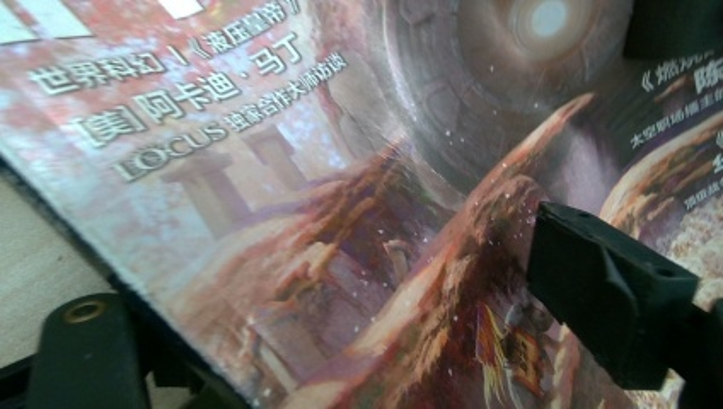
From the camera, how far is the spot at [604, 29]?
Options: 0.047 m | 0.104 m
0.104 m
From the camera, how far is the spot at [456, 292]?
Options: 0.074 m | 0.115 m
0.074 m
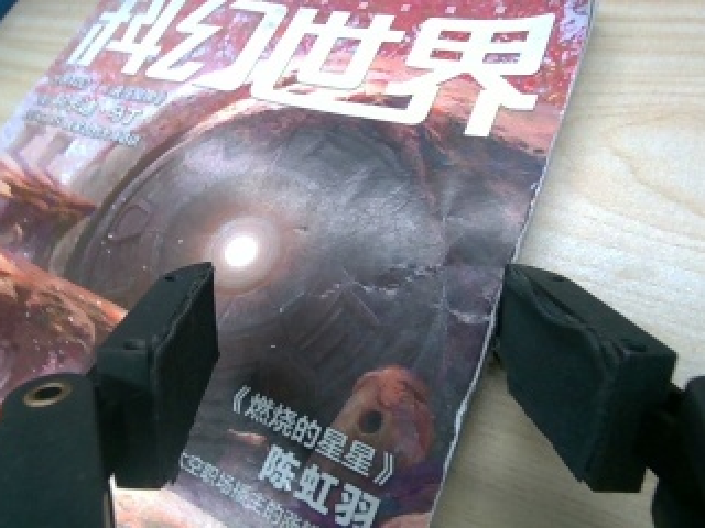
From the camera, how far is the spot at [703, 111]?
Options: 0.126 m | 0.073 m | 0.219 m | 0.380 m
0.126 m
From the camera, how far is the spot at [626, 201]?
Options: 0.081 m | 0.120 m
0.120 m
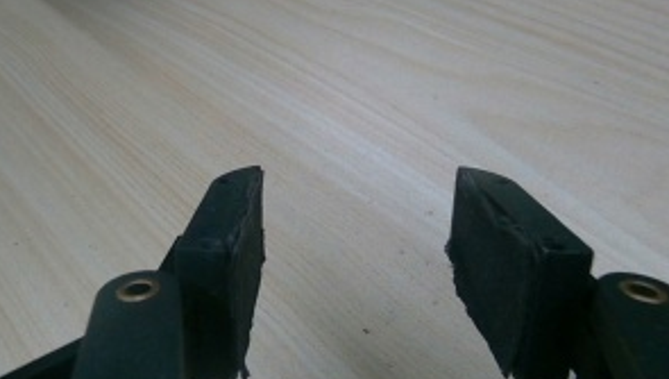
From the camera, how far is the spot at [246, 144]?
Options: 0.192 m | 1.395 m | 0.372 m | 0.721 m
0.192 m
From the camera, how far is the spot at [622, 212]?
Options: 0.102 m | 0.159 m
0.159 m
